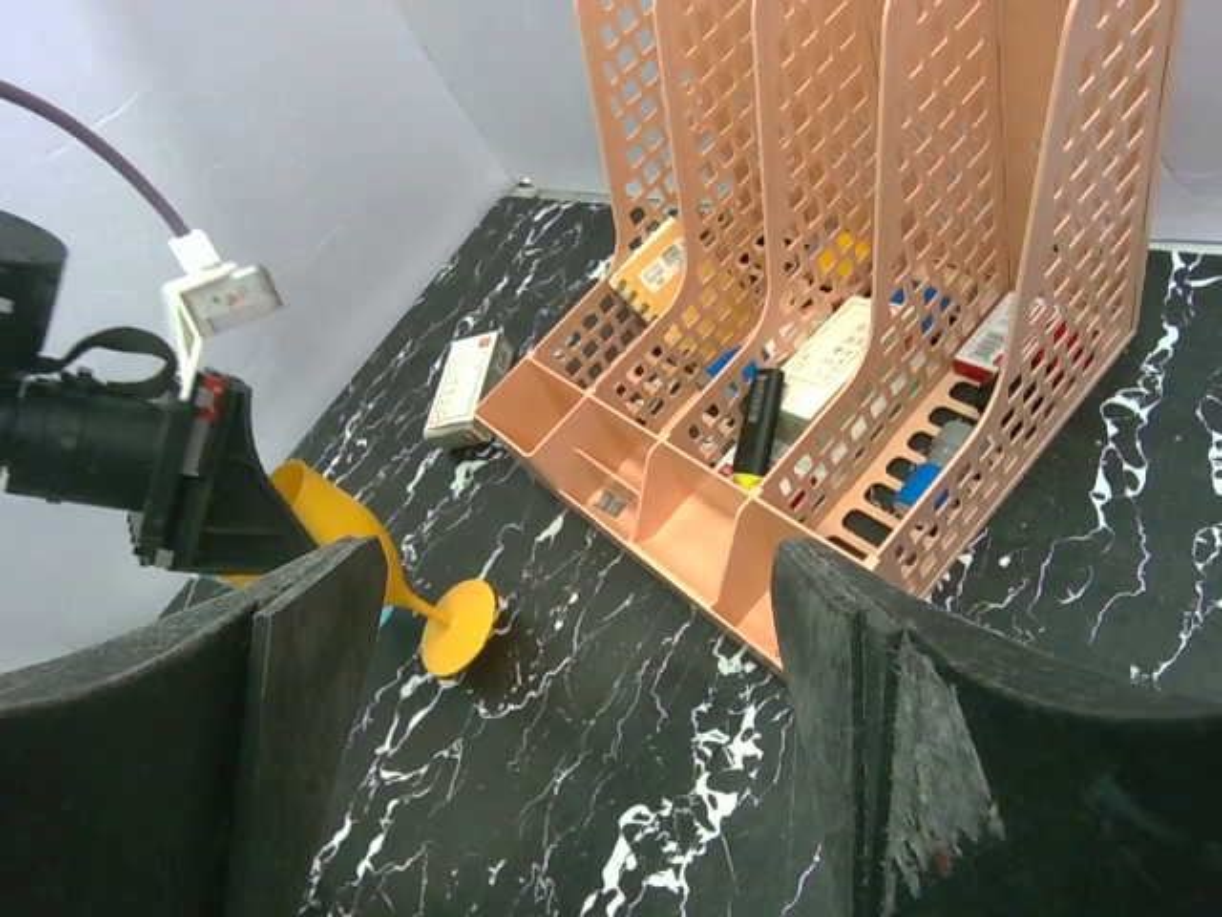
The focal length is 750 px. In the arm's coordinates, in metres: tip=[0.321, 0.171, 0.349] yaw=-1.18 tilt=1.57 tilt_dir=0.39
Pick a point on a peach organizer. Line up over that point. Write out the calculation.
Peach organizer: pixel (951, 153)
Going straight down, the gripper lands at: (868, 865)
Gap right in the picture ≈ 0.148 m
Gap up in the picture ≈ 0.304 m
Picture right, in the arm's axes = (cos(yaw), sin(yaw)) = (cos(-1.18), sin(-1.18)) = (0.381, -0.925)
Picture up, in the arm's axes = (-sin(yaw), cos(yaw)) = (0.925, 0.381)
Move = gap right · picture right + gap up · picture up = 0.148 · (0.381, -0.925) + 0.304 · (0.925, 0.381) = (0.338, -0.021) m
Goal = tip + move = (0.321, 0.171) + (0.338, -0.021) = (0.659, 0.150) m
Length of the move = √(0.338² + (-0.021)²) = 0.339 m
Already lined up (within 0.02 m)? 0.339 ≥ 0.02, so no
